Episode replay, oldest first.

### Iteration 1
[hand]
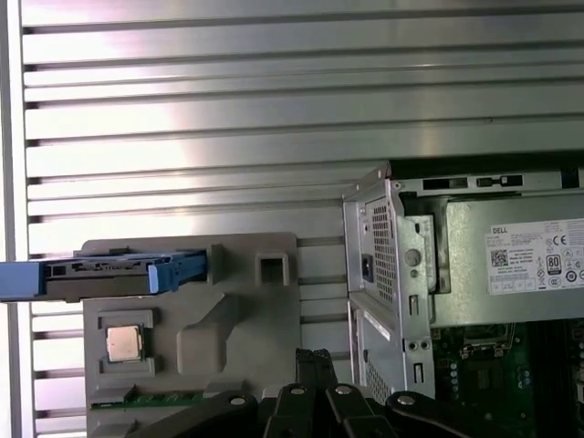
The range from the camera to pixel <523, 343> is 35.8cm.
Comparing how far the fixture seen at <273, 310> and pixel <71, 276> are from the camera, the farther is the fixture seen at <273, 310>.
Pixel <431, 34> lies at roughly 38.4cm from the camera.

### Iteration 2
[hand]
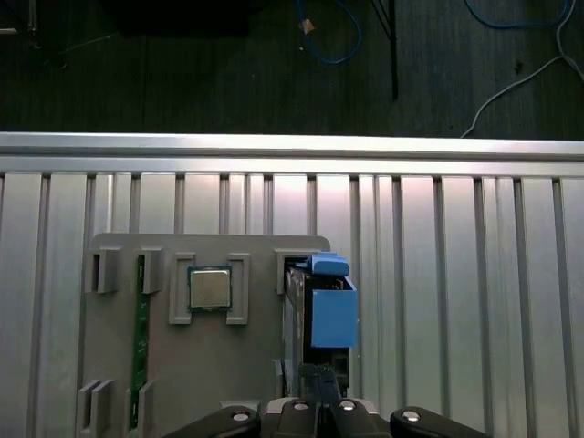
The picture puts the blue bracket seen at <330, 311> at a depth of 16.5cm.
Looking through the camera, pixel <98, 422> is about 27.6cm away.

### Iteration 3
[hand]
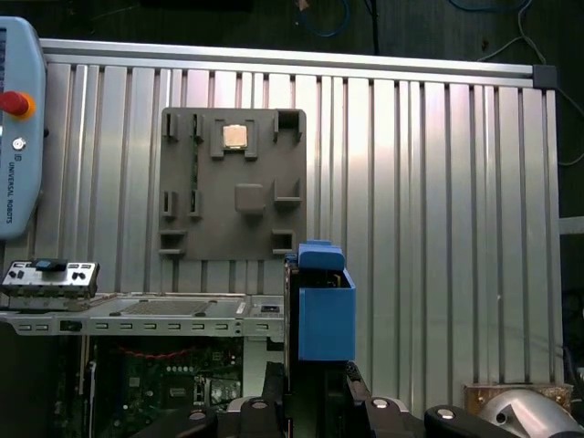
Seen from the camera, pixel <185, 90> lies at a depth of 52.3cm.
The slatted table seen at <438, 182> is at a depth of 53.6cm.
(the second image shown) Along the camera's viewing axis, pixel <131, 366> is 27.5cm out.
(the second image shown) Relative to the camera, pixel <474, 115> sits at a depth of 120.9cm.
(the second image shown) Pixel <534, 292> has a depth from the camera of 33.3cm.
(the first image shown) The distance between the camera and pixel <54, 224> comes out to 37.0cm.
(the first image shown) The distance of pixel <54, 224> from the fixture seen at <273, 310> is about 24.3cm.
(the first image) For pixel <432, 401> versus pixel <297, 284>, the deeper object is pixel <297, 284>.
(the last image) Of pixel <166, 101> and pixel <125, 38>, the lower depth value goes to pixel <166, 101>.
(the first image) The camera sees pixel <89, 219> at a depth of 37.0cm.
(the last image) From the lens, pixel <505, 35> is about 145.2cm away.
